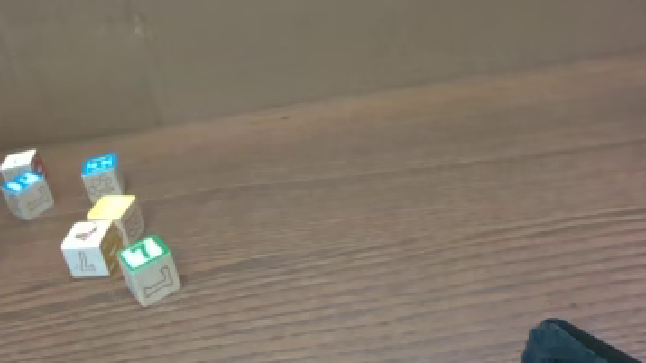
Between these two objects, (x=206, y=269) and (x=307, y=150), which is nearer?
(x=206, y=269)

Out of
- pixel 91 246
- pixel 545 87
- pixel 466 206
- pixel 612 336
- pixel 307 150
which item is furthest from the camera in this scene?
pixel 545 87

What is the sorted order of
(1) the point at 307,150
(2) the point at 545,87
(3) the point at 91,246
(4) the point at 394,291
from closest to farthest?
(4) the point at 394,291 < (3) the point at 91,246 < (1) the point at 307,150 < (2) the point at 545,87

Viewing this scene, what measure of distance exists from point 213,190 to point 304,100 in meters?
0.176

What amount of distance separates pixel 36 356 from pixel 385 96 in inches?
16.07

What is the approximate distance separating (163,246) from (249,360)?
9.9 centimetres

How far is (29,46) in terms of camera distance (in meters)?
0.582

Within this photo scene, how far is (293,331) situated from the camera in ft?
1.155

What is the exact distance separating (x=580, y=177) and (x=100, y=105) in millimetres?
470

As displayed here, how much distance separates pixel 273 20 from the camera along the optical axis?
1.911 feet

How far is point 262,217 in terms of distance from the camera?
0.455m

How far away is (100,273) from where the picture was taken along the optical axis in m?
0.413

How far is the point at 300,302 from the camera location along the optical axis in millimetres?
372

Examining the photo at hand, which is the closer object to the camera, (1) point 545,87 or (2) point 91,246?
(2) point 91,246

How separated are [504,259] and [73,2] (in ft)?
1.531

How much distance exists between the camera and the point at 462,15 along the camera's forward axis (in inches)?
23.30

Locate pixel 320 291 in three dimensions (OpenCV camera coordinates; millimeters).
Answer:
(-3, 69, 378)

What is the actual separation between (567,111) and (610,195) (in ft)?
0.438

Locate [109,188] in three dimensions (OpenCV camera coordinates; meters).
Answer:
(-0.190, 0.007, 0.502)

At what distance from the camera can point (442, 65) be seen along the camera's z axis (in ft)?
2.027

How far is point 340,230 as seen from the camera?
16.90 inches

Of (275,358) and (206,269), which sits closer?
(275,358)

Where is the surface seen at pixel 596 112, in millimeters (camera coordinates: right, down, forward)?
(230, -60, 527)
